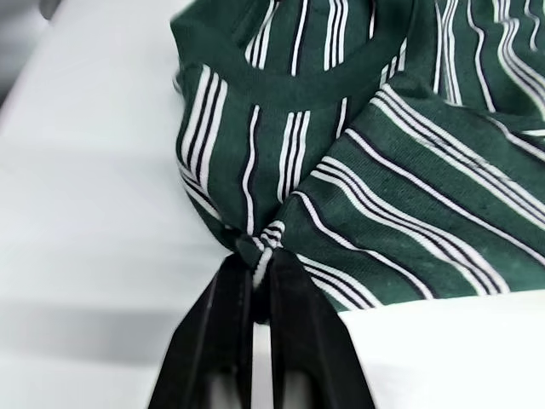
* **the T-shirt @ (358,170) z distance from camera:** 12 cm
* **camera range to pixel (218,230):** 11 cm
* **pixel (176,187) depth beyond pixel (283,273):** 5 cm
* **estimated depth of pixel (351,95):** 13 cm
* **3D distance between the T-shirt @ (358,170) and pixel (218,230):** 7 cm
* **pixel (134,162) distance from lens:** 13 cm
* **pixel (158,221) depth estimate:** 12 cm
